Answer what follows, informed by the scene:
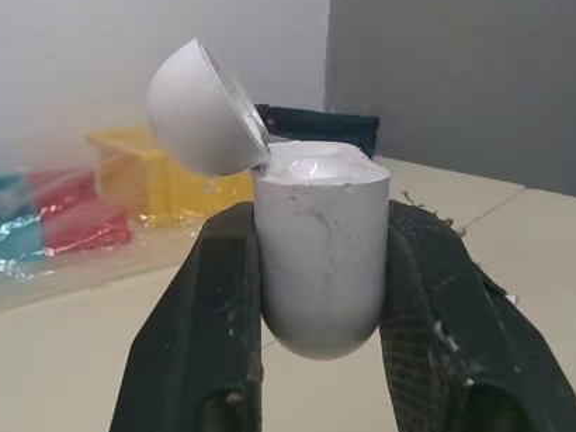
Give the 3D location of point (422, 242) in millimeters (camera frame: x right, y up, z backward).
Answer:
(19, -4, -78)

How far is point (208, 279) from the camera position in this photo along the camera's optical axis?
0.072 meters

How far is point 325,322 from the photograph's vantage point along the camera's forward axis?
7.9cm

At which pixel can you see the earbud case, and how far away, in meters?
[323, 242], 0.076 meters

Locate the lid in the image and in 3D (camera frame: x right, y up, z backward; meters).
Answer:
[203,110], at (-0.012, 0.015, -0.076)

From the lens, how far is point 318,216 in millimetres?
75

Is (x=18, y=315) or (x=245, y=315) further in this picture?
(x=18, y=315)

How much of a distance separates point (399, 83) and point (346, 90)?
0.325ft

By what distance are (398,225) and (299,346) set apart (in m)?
0.023

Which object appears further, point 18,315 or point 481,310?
point 18,315

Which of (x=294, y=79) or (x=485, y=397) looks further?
(x=294, y=79)

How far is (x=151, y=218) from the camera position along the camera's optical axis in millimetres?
515

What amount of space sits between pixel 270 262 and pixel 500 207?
617 millimetres

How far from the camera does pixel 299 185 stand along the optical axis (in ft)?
0.245

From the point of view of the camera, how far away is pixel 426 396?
6.8 centimetres

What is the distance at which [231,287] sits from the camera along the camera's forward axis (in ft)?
0.230

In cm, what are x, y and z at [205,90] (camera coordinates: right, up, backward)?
(-1.2, 1.8, -7.6)

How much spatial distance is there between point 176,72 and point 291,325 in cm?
4.0

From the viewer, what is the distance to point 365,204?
76 millimetres
